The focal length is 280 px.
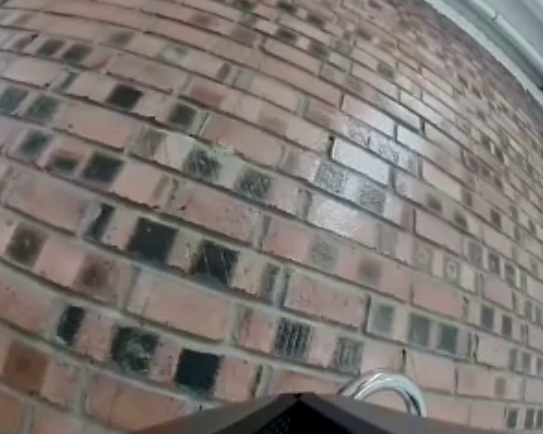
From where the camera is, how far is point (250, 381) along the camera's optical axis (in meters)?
0.276

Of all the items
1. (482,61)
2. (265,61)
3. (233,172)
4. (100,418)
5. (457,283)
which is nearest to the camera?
(100,418)

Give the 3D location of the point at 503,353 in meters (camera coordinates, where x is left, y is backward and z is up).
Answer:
(-0.450, -0.394, -0.249)

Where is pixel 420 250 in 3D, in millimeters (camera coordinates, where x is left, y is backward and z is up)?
(-243, -417, -49)

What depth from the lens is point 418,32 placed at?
0.772m

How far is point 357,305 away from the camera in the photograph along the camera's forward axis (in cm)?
34.9

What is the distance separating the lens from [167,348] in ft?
0.881

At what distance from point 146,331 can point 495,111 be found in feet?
3.610

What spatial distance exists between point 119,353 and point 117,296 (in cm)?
6.2

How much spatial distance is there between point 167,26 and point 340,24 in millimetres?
402

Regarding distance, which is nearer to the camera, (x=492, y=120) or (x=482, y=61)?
(x=492, y=120)

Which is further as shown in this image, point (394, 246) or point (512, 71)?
point (512, 71)

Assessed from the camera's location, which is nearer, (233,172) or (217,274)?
(217,274)

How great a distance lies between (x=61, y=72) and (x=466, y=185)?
2.520ft

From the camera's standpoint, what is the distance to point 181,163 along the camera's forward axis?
0.359m

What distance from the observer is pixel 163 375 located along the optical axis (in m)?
0.256

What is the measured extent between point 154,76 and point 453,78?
31.62 inches

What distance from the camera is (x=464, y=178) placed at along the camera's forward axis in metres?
0.534

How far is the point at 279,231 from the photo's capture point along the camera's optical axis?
0.360m

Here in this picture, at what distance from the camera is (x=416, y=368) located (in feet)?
1.100

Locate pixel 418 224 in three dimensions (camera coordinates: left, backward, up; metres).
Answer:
(-0.248, -0.437, -0.007)

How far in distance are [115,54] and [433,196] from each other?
596 millimetres

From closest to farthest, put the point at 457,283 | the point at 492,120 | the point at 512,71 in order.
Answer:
the point at 457,283, the point at 492,120, the point at 512,71
